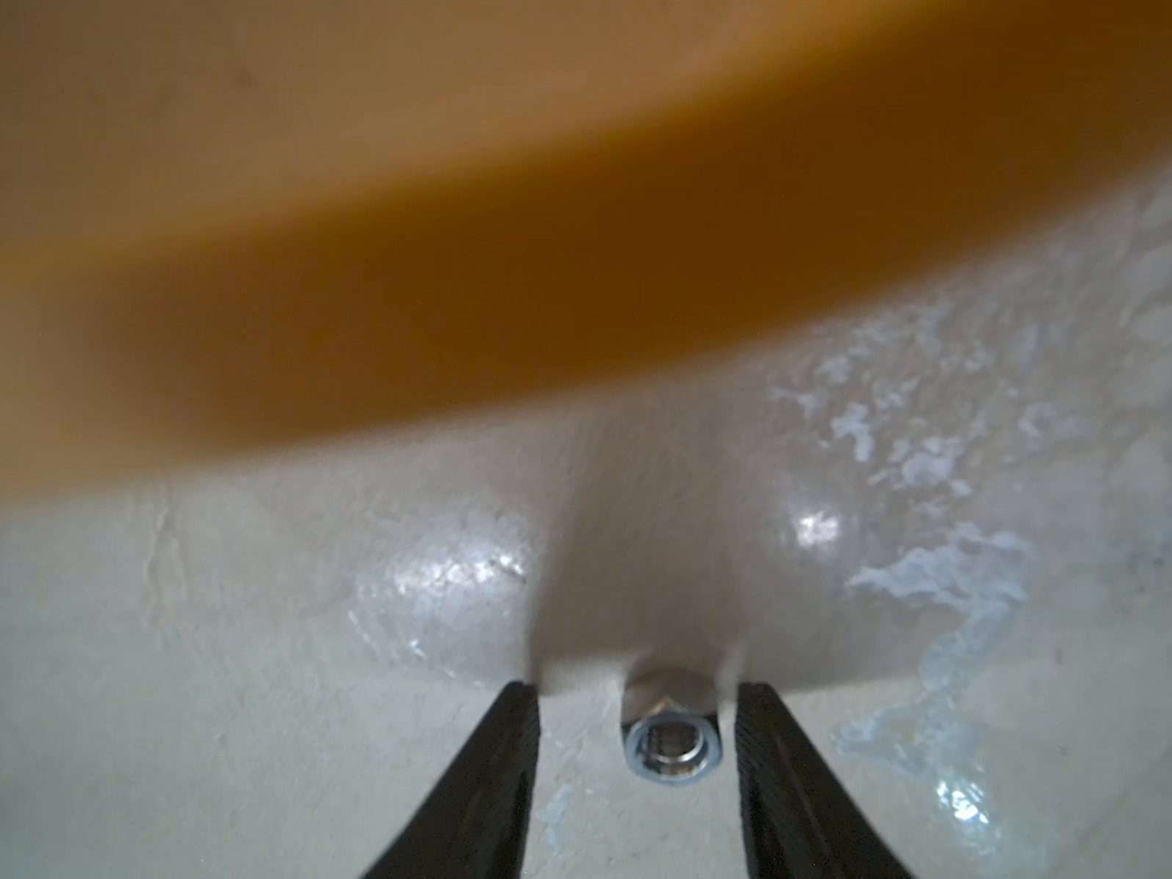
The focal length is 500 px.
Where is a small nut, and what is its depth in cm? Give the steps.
Position in the image: (672, 740)
Edges: (622, 732), (717, 721)
Apparent size = sqrt((717 - 622)^2 + (732 - 721)^2) = 96 px
Physical size ≈ 1.9 cm
Depth = focal length * physical size / apparent size = 500 * 1.9 / 96 = 9.9 cm
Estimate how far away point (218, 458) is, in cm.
8.7
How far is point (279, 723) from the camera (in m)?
0.107
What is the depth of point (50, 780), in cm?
11.4
